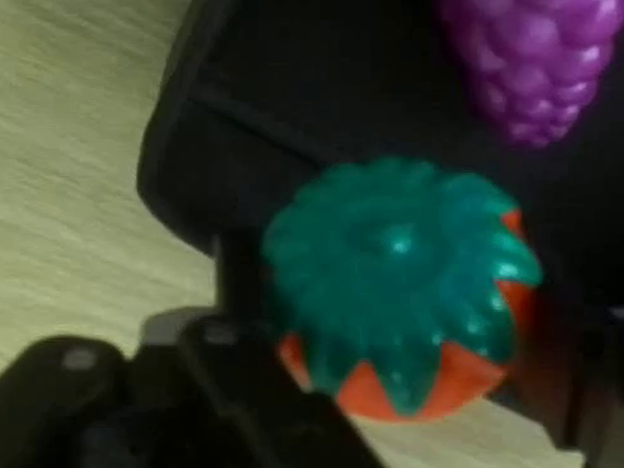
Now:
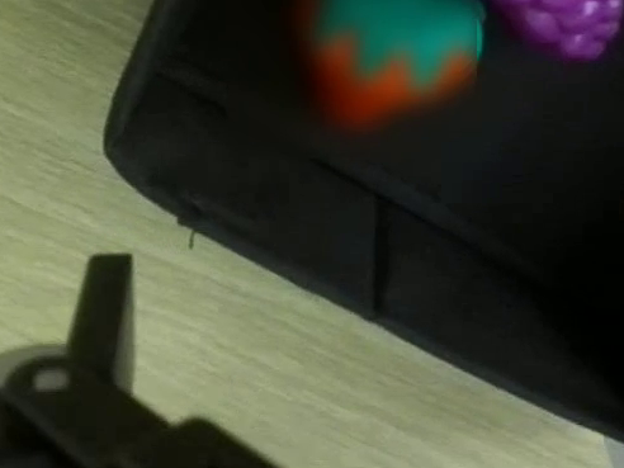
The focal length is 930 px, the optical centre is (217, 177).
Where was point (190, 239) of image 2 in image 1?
[188, 256]
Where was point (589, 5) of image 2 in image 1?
moved
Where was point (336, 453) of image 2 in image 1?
out of view
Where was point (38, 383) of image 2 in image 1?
on the gripper
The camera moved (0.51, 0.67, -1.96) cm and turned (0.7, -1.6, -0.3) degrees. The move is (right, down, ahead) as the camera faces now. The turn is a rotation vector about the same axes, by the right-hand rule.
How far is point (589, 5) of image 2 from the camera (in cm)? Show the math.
Same point in image 1: it moved, so can't triangulate
Depth by eye ≈ 20.7 cm
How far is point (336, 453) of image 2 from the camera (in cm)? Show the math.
Same point in image 1: out of view, so can't triangulate
Depth by eye ≈ 34.4 cm
